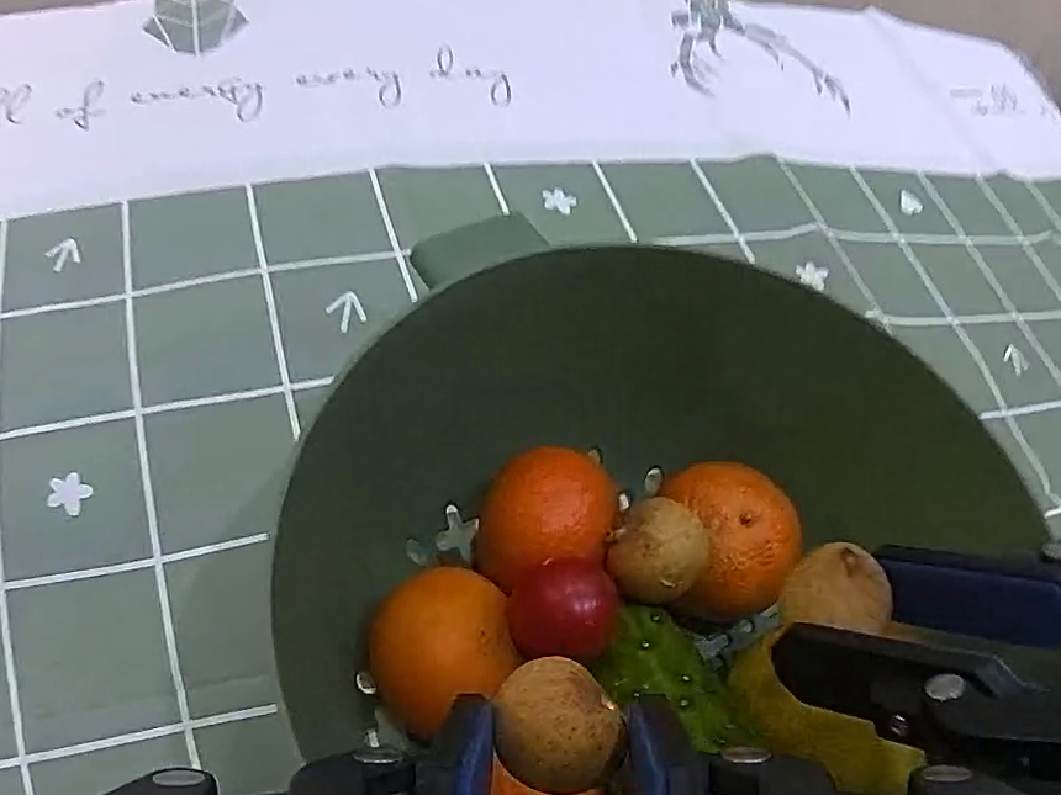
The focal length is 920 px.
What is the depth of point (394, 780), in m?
0.109
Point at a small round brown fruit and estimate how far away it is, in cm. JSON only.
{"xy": [557, 719], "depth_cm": 14.6}
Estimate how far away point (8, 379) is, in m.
0.251
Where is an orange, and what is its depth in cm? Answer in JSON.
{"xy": [441, 641], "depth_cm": 21.1}
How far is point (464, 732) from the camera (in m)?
0.129
